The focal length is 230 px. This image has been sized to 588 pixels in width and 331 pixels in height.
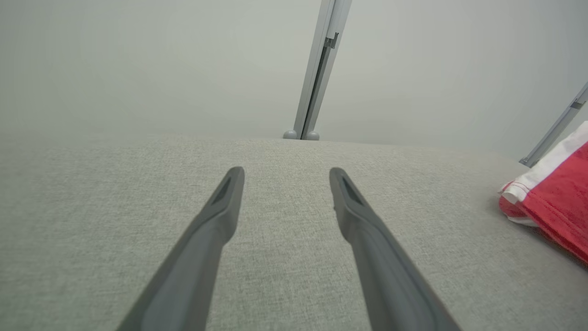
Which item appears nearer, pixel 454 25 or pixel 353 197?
pixel 353 197

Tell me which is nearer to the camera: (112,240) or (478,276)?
(112,240)

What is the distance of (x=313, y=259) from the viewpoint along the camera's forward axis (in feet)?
0.531

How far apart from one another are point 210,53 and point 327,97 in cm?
31.1

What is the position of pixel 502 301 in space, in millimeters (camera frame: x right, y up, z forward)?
(158, -108, 158)

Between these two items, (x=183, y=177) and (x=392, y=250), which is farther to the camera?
(x=183, y=177)

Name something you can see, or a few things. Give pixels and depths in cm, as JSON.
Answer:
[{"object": "grey wall post", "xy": [317, 69], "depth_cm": 56.7}]

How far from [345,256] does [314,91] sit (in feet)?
1.680

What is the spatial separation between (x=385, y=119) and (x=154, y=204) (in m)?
0.670

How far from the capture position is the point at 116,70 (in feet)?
1.538

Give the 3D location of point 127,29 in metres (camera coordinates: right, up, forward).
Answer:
(-0.330, 0.260, 0.434)

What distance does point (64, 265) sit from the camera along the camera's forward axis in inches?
5.05

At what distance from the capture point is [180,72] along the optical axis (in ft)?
1.640

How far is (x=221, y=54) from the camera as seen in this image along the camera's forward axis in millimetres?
496

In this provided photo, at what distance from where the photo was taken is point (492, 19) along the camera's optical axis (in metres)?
0.575

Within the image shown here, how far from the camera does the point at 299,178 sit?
24.7cm

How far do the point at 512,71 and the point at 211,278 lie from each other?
1.007 m

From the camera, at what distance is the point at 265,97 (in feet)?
1.881
